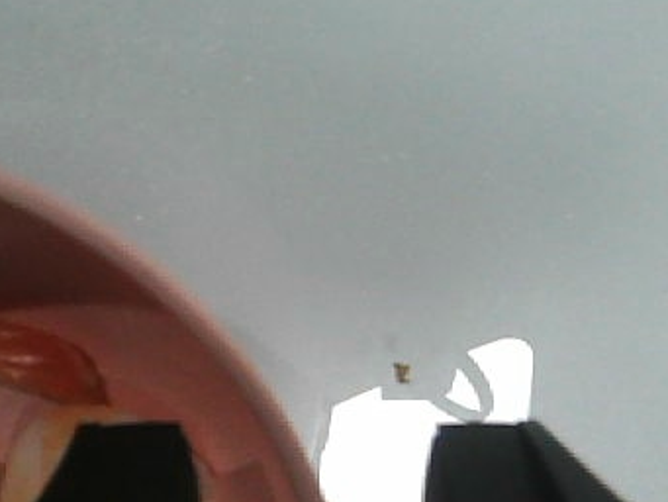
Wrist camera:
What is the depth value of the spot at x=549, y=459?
Approx. 10.3 centimeters
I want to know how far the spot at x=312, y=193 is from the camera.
Approx. 17.4 centimeters
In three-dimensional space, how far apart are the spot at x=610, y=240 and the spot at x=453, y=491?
Approx. 9.3 centimeters
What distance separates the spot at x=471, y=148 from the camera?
Approx. 17.6 centimeters
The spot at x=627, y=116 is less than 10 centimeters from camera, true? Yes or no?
No
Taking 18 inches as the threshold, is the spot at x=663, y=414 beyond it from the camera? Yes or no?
No
